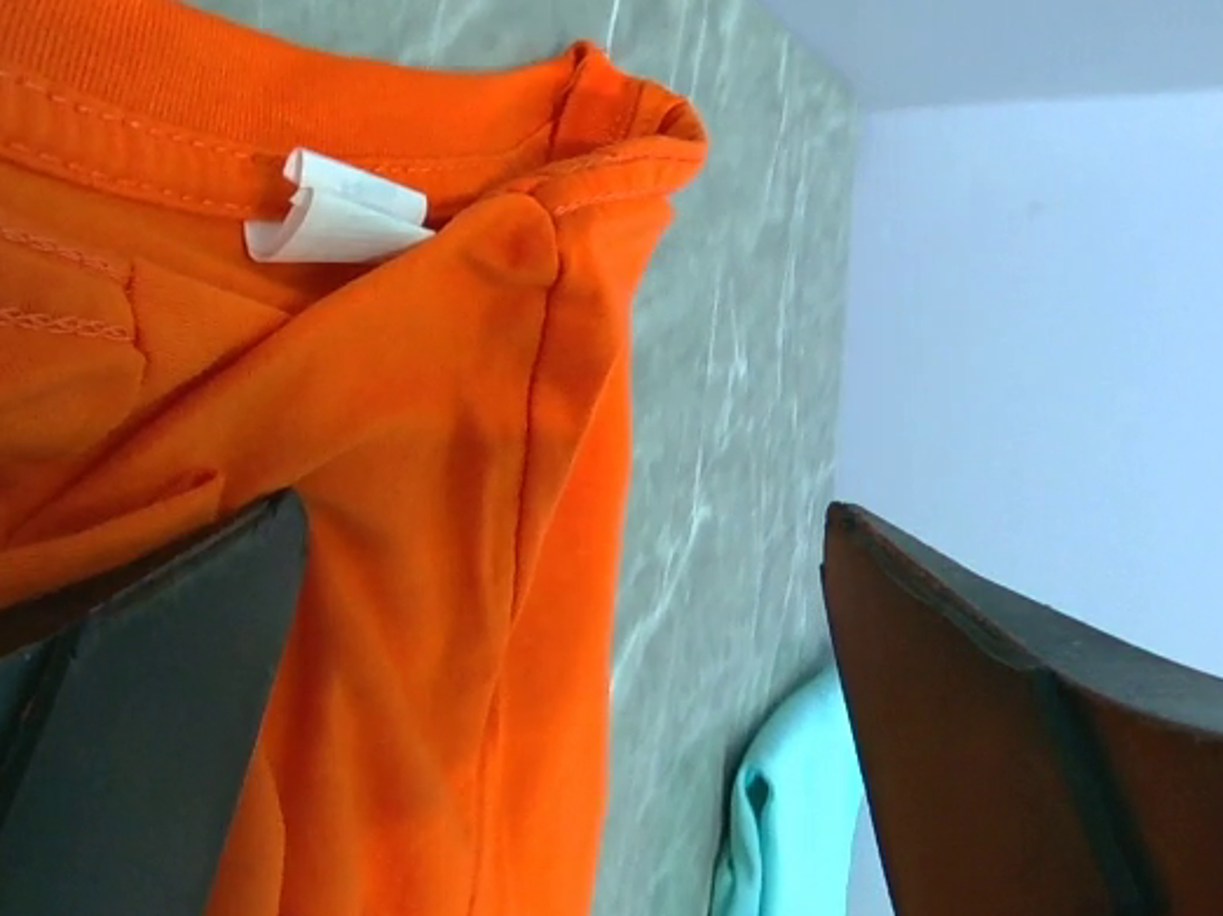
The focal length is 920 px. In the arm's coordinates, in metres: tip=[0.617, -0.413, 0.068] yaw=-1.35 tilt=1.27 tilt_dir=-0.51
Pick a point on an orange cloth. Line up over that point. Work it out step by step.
Orange cloth: at (83, 373)
Spot straight below the gripper: (404, 501)
Gap right in the image: about -0.059 m
Gap up in the image: about 0.026 m
Image right, in the arm's axes = (cos(yaw), sin(yaw)) = (cos(-1.35), sin(-1.35)) = (0.219, -0.976)
Image up, in the arm's axes = (-sin(yaw), cos(yaw)) = (0.976, 0.219)
Move = gap right * image right + gap up * image up = -0.059 * (0.219, -0.976) + 0.026 * (0.976, 0.219) = (0.012, 0.063) m
Goal = tip + move = (0.617, -0.413) + (0.012, 0.063) = (0.629, -0.350) m
Distance to move = sqrt(0.012^2 + 0.063^2) = 0.064 m
Lined up to begin with (within 0.02 m)? 0.064 >= 0.02, so no
